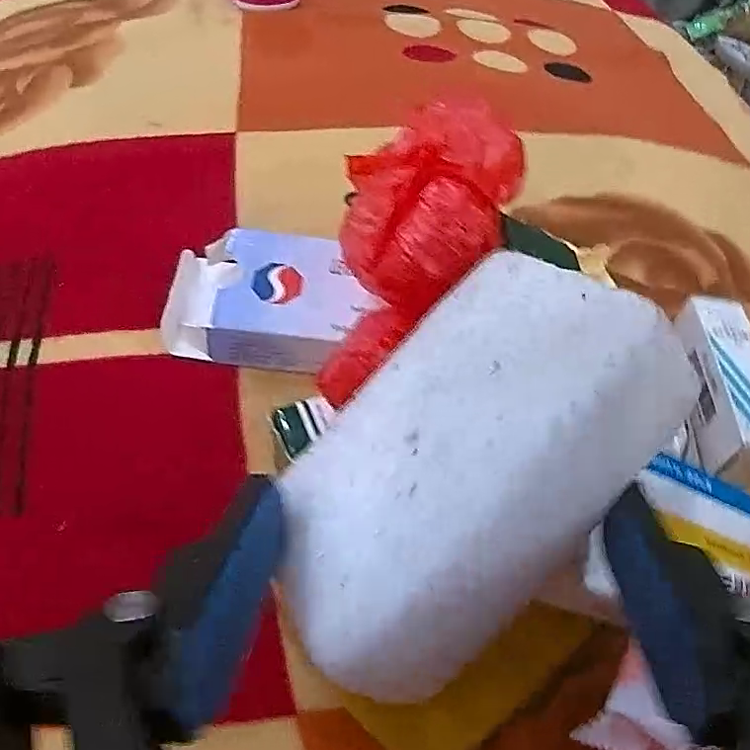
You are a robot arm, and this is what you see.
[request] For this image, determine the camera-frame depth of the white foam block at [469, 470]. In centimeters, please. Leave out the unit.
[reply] 10.4
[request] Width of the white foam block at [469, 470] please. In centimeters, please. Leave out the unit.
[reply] 5.4
